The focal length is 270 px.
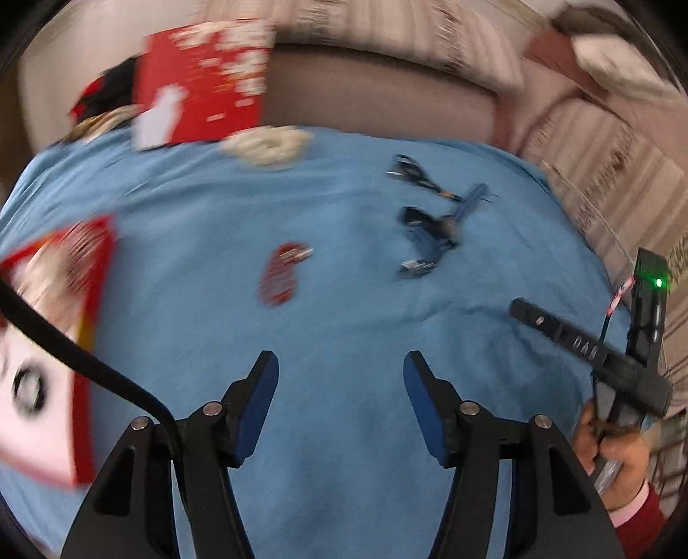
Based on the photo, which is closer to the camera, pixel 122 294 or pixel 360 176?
pixel 122 294

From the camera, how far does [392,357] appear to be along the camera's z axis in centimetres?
20.1

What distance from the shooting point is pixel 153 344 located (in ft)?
0.547

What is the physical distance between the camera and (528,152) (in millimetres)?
511

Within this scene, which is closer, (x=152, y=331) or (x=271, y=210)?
(x=152, y=331)

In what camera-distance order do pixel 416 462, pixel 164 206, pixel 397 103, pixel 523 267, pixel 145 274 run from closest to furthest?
pixel 416 462 < pixel 145 274 < pixel 164 206 < pixel 523 267 < pixel 397 103

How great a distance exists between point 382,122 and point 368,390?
517 millimetres

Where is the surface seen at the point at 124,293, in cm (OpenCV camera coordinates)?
(-20.2, 0.5, 18.3)

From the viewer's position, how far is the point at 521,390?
19.5cm

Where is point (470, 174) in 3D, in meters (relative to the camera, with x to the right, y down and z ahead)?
(0.239, -0.211, 0.421)

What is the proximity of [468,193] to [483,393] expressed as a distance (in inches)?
12.32

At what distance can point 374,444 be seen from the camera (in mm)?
158

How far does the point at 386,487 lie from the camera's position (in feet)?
0.457

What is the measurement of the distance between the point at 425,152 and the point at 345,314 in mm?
408

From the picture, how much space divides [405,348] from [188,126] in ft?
1.522

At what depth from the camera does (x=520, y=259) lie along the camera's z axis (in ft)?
0.967

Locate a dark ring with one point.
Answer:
(29, 389)

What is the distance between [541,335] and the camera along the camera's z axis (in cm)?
23.4
